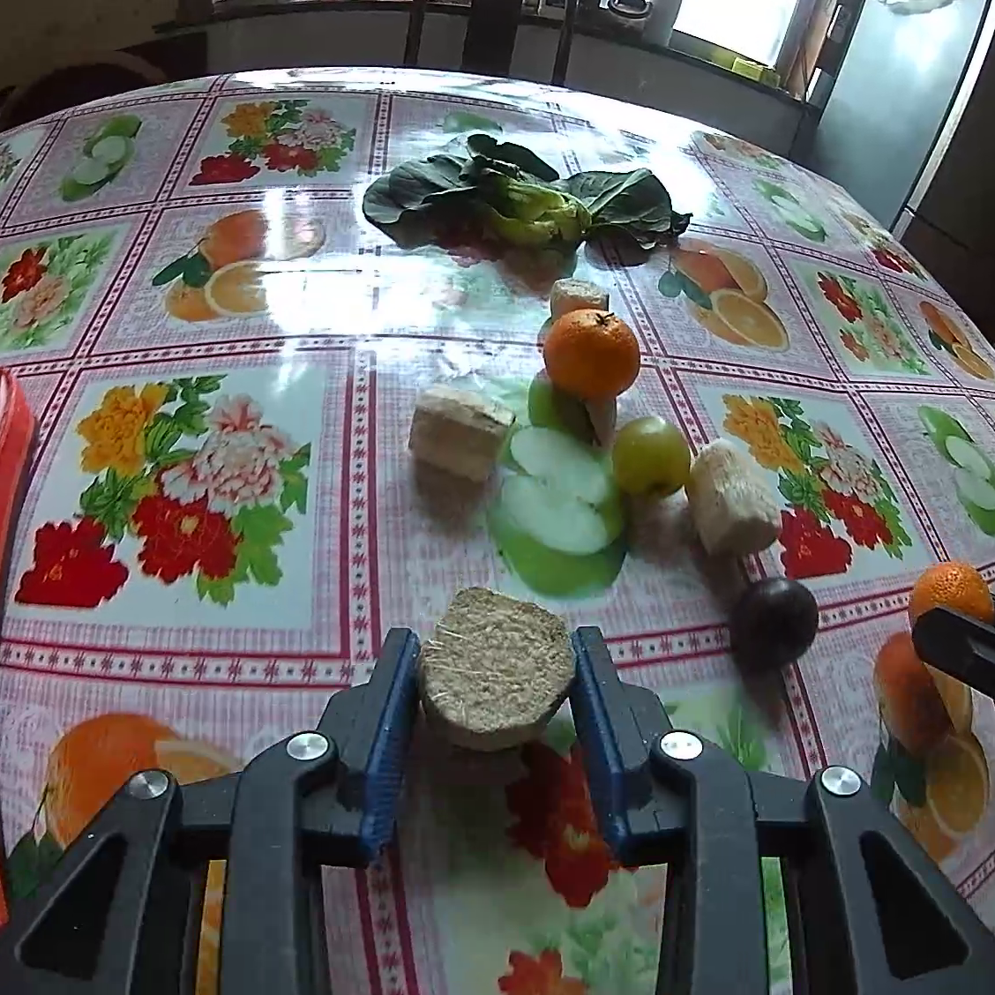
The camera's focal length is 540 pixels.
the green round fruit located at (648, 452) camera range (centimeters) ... 16
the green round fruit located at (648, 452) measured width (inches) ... 1
